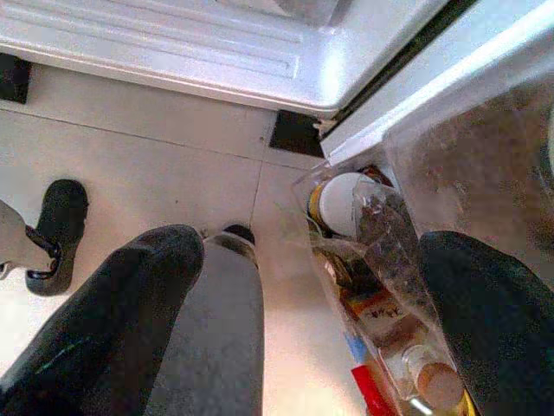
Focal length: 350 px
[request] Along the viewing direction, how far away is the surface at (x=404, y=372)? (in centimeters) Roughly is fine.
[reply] 32 cm, roughly.
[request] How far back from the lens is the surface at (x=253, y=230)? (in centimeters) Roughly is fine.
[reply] Its depth is about 62 cm.
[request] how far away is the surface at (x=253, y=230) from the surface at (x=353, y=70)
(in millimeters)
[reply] Around 318 mm.
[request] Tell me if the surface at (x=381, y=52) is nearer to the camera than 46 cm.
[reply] yes
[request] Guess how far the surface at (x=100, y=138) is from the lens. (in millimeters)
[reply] About 581 mm from the camera.
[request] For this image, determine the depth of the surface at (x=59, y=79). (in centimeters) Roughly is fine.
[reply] Around 57 cm.
